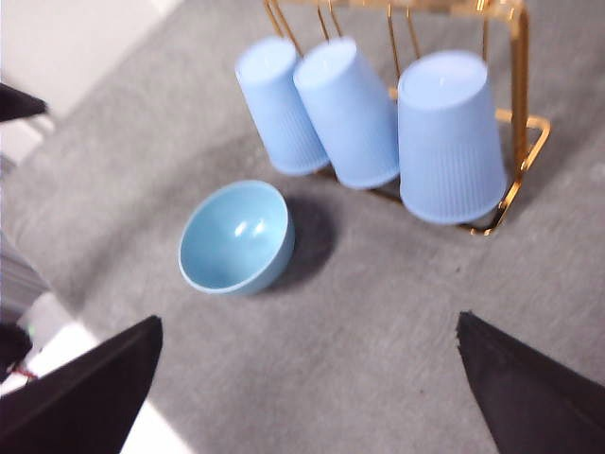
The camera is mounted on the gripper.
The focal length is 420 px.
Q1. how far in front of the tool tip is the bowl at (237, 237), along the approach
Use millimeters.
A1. About 316 millimeters, forward only.

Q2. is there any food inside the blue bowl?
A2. no, the blue bowl is empty.

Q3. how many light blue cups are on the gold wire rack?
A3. there are three light blue cups on the rack.

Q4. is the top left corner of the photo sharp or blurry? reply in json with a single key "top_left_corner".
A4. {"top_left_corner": "blurry"}

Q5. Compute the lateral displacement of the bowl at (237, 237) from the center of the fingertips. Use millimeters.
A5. 78 millimeters to the left to line up with the bowl at (237, 237).

